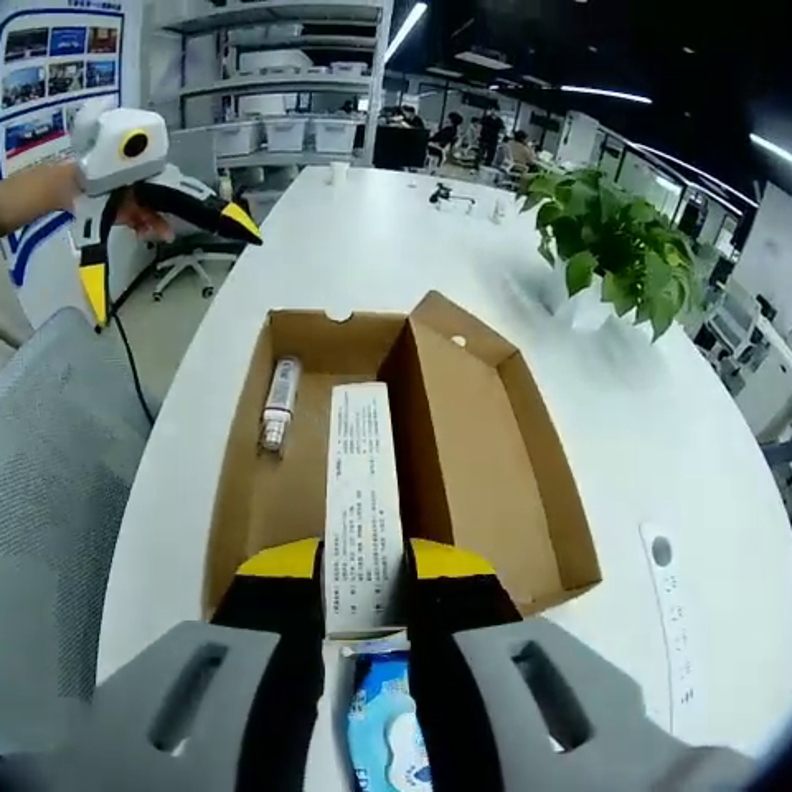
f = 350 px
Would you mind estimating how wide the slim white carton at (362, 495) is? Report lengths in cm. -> Something like 2.7 cm.
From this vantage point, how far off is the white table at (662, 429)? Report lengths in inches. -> About 16.1 in.
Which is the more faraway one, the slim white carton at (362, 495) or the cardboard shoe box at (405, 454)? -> It's the cardboard shoe box.
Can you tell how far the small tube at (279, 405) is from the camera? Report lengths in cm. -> 34.1 cm from the camera.
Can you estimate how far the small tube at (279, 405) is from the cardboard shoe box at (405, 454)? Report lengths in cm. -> I'd say 13.2 cm.
